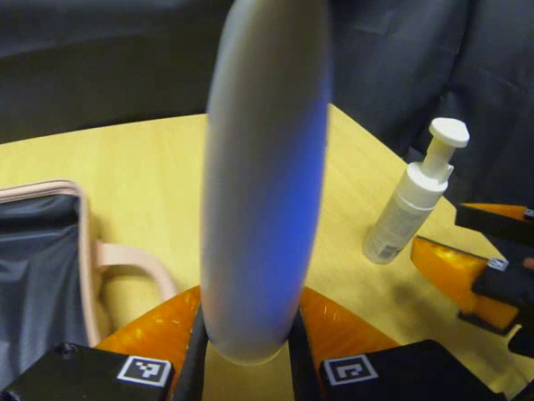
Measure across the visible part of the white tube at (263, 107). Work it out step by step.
Actual size ~ 2.7 cm
Edge pixels: (209, 102), (327, 114)
Size in the image = sqrt((327 - 209)**2 + (114 - 102)**2) = 119 px
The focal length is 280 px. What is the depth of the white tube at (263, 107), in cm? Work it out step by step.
Distance from the camera = focal length * actual size / size in the image = 280 * 2.7 / 119 = 6.4 cm
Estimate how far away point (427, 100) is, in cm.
67.2
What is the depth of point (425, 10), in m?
0.489
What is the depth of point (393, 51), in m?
0.552
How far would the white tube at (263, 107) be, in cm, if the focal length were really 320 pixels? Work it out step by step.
Distance from the camera = focal length * actual size / size in the image = 320 * 2.7 / 119 = 7.3 cm
